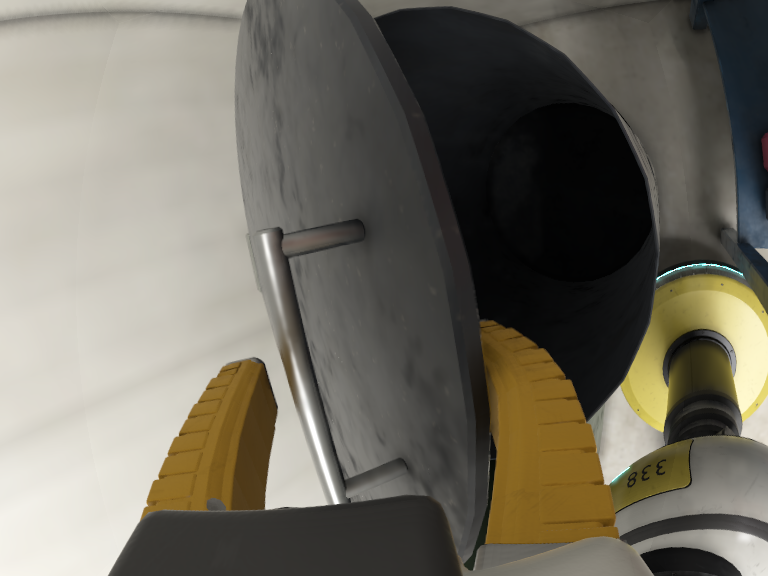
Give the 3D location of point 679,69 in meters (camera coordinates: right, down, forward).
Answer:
(0.802, -0.593, 0.733)

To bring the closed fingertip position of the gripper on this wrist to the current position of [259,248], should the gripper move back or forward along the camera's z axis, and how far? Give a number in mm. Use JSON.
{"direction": "back", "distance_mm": 26}

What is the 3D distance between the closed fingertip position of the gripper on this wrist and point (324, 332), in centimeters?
10.9

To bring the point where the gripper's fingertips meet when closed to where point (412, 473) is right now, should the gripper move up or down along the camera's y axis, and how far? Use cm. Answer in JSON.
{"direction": "down", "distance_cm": 5.5}

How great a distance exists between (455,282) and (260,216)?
0.366 m

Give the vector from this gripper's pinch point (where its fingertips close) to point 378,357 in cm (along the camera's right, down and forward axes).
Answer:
(0.7, -0.5, 1.5)

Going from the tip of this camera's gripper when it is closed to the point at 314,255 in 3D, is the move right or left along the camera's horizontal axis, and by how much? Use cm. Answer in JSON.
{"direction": "left", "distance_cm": 3.4}

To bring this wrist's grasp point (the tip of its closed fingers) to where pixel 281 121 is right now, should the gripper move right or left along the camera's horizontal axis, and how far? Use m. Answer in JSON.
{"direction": "left", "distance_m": 0.059}

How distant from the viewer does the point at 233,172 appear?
0.750 m

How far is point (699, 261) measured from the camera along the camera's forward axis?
2.399ft

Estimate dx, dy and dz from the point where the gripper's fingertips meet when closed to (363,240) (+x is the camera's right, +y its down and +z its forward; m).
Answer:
(0.001, -0.056, -0.005)

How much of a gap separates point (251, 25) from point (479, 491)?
367 millimetres

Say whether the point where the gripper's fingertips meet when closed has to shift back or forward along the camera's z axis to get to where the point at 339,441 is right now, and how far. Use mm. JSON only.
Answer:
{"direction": "forward", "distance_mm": 173}

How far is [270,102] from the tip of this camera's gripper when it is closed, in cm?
21.2

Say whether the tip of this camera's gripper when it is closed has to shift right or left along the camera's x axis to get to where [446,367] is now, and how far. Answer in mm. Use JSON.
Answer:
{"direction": "right", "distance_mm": 29}

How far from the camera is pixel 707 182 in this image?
78.6cm

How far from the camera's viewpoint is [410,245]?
125mm

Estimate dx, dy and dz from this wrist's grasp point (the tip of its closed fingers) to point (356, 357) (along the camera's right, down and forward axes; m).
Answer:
(-0.006, 0.001, 0.048)

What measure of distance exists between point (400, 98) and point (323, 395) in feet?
0.938

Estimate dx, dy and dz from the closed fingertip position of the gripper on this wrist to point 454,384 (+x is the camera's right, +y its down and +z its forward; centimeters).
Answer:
(3.2, -0.6, -4.4)
